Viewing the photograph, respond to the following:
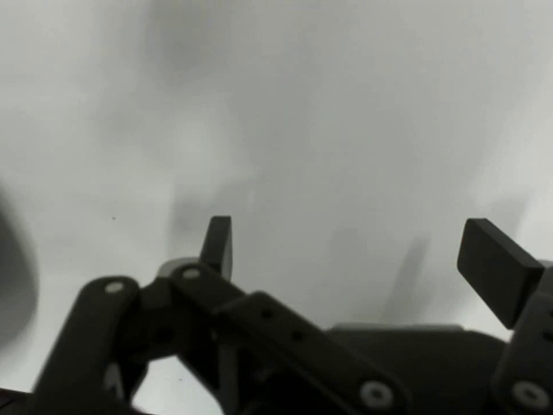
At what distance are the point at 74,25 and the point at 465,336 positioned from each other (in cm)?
16.9

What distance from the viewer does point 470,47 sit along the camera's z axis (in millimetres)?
159

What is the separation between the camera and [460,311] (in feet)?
0.71

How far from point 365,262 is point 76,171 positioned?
5.57 inches

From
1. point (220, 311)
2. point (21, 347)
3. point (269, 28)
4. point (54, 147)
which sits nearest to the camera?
point (220, 311)

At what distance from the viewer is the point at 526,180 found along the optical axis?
0.598ft

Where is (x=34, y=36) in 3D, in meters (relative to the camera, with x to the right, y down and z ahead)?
(-0.095, -0.067, 0.164)

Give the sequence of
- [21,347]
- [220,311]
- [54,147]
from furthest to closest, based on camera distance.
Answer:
[21,347] → [54,147] → [220,311]

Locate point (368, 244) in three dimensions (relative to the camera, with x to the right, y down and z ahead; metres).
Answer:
(0.044, 0.017, 0.201)

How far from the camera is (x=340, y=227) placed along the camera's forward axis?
0.648 feet

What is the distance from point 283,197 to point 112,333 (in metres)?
0.11

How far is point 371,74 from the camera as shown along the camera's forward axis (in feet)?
0.54

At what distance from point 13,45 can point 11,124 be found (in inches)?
1.34

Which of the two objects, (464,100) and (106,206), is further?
(106,206)

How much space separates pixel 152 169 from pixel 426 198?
0.403ft

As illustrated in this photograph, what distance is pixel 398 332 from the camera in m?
0.10

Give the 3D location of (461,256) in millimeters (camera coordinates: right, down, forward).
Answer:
(70, 19, 162)

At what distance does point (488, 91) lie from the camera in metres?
0.17

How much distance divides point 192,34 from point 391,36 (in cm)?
7.5

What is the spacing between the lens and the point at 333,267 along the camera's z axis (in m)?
0.21

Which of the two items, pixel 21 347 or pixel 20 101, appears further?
pixel 21 347

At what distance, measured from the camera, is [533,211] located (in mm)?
189

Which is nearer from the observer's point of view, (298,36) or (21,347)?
(298,36)
